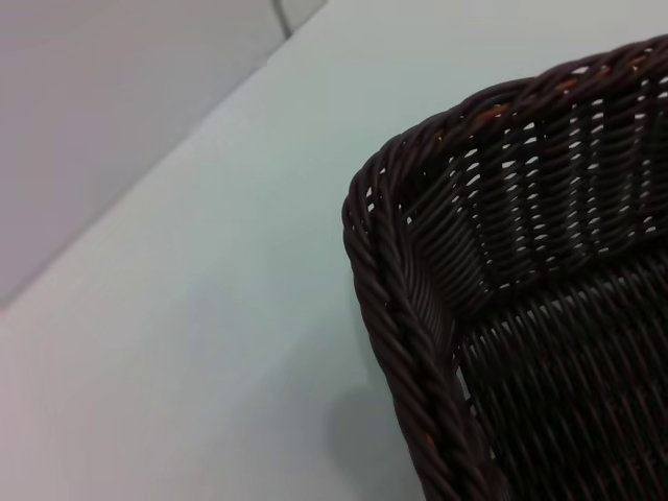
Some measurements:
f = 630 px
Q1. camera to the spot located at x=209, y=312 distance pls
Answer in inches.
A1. Around 15.5 inches.

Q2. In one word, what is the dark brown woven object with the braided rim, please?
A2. Basket

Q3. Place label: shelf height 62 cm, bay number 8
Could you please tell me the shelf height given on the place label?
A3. The shelf height on the label is 62 cm.

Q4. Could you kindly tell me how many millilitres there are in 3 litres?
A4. 3000 millilitres

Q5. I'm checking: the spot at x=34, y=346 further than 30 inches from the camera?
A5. No.

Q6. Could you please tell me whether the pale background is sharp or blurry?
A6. Somewhat blurry

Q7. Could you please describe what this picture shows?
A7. A dark brown woven basket with a braided rim sits on a plain, pale surface.

